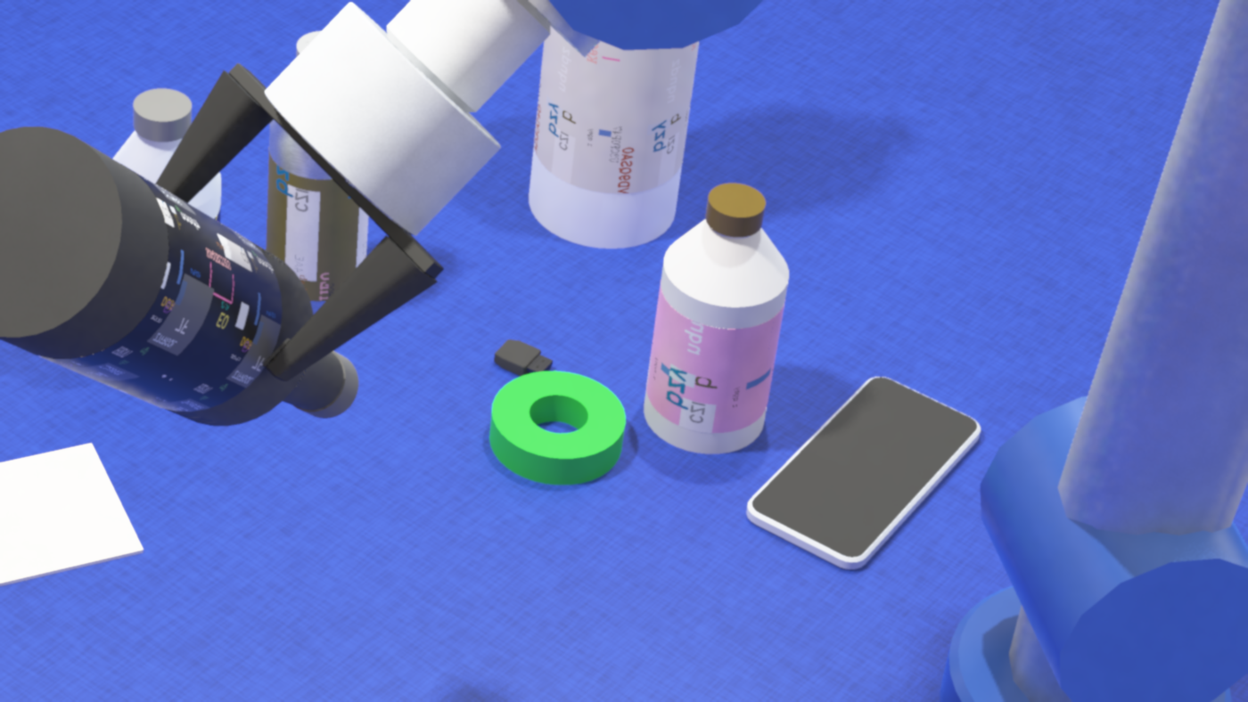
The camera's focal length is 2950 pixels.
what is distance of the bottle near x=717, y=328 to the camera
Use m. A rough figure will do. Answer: 1.5
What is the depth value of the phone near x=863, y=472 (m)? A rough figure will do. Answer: 1.6
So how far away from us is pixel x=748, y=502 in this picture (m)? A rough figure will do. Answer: 1.6
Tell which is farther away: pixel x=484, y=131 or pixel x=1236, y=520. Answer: pixel x=1236, y=520
